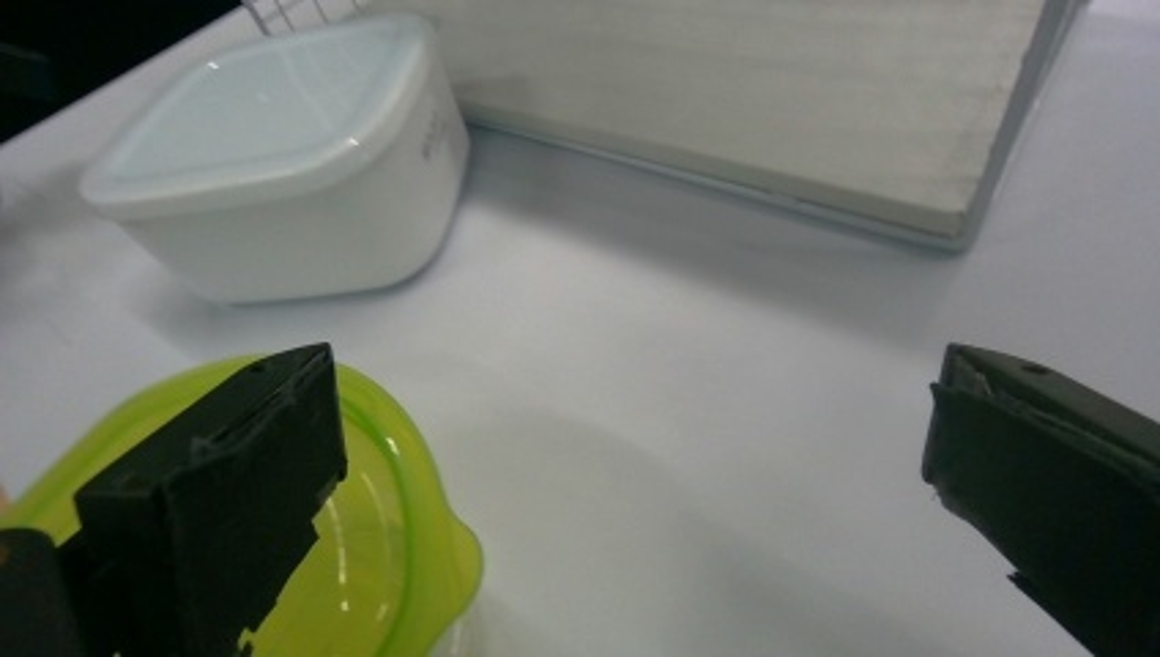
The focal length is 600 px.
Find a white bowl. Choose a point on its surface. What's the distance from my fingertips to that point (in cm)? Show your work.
Where the fingertips would meet: at (626, 362), depth ~ 11.2 cm
White bowl: at (285, 157), depth ~ 18.7 cm
Forward = object depth - fingertip depth = 18.7 - 11.2 = 7.5 cm
Right of the fingertips ~ -10.2 cm
Down from the fingertips ~ -6.0 cm
Straight-line distance = sqrt(forward**2 + right**2 + down**2) = sqrt(7.5**2 + (-10.2)**2 + (-6.0)**2) = 14.0 cm
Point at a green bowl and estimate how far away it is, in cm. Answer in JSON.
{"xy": [359, 546], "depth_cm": 16.4}
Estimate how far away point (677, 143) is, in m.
0.23
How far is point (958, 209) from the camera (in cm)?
17.8
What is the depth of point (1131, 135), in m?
0.20
